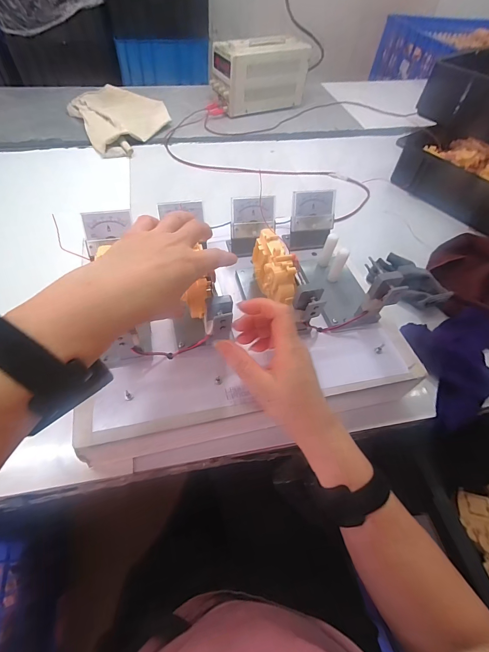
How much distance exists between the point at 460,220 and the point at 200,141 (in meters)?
0.657

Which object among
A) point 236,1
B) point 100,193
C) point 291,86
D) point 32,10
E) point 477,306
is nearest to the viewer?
point 477,306

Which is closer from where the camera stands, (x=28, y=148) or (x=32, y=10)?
(x=28, y=148)

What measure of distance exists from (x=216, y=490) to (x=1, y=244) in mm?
590

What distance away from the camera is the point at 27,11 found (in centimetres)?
132.6

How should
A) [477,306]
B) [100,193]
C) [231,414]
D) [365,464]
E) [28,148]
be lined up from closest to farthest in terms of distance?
[365,464] < [231,414] < [477,306] < [100,193] < [28,148]

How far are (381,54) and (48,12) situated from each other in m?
1.640

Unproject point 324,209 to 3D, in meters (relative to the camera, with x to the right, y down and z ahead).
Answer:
(0.116, -0.173, 0.468)

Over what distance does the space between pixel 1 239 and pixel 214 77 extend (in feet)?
2.486

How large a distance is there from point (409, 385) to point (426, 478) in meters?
0.165

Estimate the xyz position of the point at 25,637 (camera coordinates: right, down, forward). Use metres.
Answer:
(-0.351, 0.494, 0.469)

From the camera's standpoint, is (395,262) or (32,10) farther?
(32,10)

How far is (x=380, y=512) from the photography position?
280 mm

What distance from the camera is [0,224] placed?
563mm

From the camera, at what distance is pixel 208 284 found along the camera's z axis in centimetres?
32.9

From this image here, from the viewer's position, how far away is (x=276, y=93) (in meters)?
0.940

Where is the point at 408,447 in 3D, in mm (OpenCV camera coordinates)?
(231, 173, 463)

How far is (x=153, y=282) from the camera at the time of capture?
217 millimetres

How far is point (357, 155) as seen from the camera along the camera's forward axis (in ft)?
2.670

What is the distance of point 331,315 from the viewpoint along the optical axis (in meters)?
0.406

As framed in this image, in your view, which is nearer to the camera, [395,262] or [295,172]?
[395,262]

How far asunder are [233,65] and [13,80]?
1.413 meters

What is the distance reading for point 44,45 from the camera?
1.421 metres
